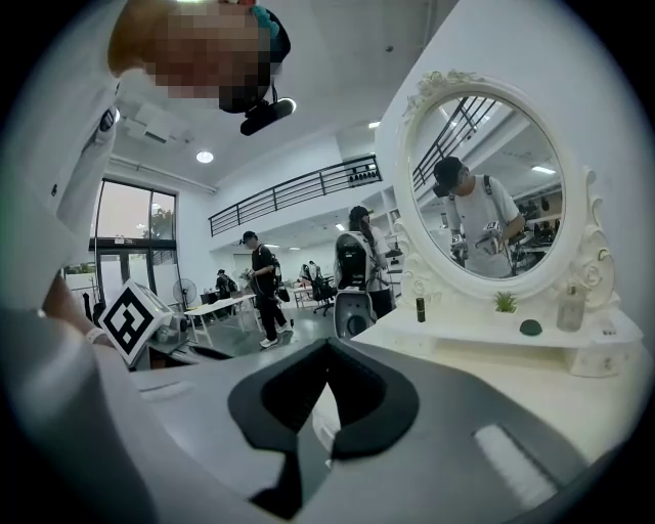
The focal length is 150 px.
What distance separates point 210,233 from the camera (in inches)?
203.21

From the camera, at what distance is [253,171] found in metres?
4.67

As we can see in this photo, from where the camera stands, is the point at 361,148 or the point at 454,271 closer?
the point at 454,271

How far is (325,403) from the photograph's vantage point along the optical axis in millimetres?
285

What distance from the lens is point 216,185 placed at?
507.0cm

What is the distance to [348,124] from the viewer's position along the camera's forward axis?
3.79 metres

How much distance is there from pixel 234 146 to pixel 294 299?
5164 millimetres

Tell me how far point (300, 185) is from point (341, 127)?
89.71 inches

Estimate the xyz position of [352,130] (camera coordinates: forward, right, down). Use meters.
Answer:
(4.072, 0.832, -4.189)

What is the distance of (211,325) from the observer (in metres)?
3.27

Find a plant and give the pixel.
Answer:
[505,302]

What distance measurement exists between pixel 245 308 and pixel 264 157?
187.56 inches

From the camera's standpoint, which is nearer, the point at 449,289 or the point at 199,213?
the point at 449,289

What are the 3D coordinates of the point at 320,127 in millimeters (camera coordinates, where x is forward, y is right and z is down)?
(3778, -175, -3988)

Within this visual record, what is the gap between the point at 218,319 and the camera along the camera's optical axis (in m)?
3.46

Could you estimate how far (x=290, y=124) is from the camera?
138.15 inches

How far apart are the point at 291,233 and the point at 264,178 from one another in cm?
206.5

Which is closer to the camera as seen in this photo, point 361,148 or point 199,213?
point 361,148
